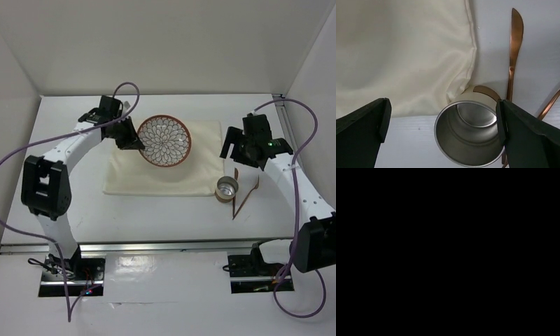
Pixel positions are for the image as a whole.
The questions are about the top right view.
Estimate how far the cloth at (378, 21) sits to the left or right of the gripper tips.
Options: right 10 centimeters | left 10 centimeters

left 10 centimeters

Tell me the along-axis distance from the gripper's tips to the cup at (469, 131). Use cm. A rough figure will do.

5 centimeters

How much distance separates the camera from the copper knife at (514, 49)?
Options: 28 centimeters | 53 centimeters

28 centimeters

Tell me the sideways offset of the cup at (469, 131) relative to the end effector.
Options: left 3 centimeters | right 3 centimeters

right 3 centimeters

Give the along-axis distance from the fingertip plane to the cloth at (378, 21).
Options: 35 centimeters | 18 centimeters | 9 centimeters | 4 centimeters

18 centimeters

Relative to my gripper, is the copper knife at (514, 49) on the left or the right?
Options: right | left

right

